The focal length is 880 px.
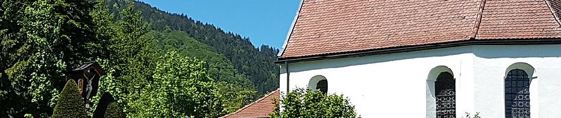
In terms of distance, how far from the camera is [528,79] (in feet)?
87.3

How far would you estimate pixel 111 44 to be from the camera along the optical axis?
51455 millimetres

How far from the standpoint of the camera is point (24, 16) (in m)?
42.0

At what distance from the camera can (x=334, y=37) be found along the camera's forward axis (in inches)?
1209

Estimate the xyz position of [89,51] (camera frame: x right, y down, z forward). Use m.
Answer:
(-10.19, -0.40, 47.12)

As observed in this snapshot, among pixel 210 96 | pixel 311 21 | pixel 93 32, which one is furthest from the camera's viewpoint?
pixel 93 32

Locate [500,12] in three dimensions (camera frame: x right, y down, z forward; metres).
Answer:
(6.83, -1.43, 27.20)

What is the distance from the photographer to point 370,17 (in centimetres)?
3049

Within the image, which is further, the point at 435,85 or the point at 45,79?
the point at 45,79

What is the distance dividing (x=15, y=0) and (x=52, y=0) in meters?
2.00

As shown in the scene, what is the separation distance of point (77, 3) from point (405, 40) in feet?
76.7

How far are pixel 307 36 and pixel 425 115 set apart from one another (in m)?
5.91

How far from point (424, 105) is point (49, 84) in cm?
2062

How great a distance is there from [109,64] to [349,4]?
20.4 meters

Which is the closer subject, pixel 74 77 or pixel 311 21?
pixel 311 21

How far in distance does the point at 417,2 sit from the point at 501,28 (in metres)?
3.76

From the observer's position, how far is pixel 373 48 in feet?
95.6

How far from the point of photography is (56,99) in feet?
136

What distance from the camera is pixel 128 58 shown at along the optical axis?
5257 centimetres

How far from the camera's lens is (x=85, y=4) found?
1850 inches

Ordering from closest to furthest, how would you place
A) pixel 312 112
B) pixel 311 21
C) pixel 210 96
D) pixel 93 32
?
pixel 312 112
pixel 311 21
pixel 210 96
pixel 93 32

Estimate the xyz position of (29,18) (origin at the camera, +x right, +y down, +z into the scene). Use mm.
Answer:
(-11876, -1924, 41761)
